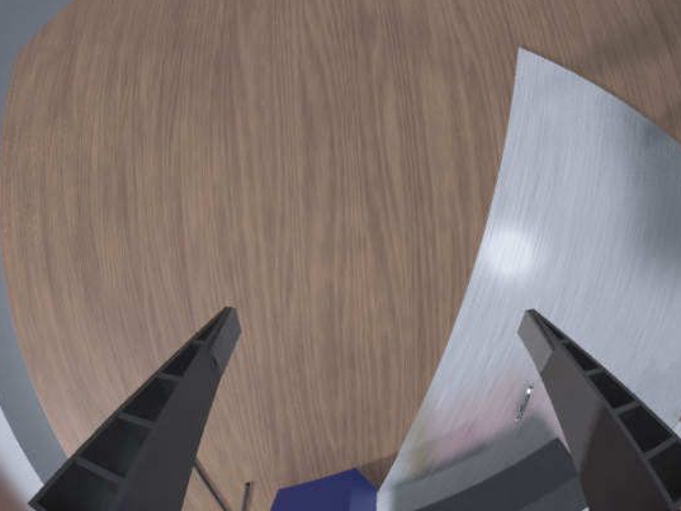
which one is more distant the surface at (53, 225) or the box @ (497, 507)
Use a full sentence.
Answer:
Of the two, the surface at (53, 225) and the box @ (497, 507), the farther is the surface at (53, 225).
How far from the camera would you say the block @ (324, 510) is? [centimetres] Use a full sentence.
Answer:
The camera is separated from the block @ (324, 510) by 14.0 cm.
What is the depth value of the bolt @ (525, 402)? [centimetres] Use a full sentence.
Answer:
In camera coordinates, the bolt @ (525, 402) has a depth of 14.2 cm.
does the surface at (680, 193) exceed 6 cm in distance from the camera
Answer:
yes
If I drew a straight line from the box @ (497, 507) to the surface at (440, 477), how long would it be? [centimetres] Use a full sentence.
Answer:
The vector from the box @ (497, 507) to the surface at (440, 477) has a length of 4.5 cm.
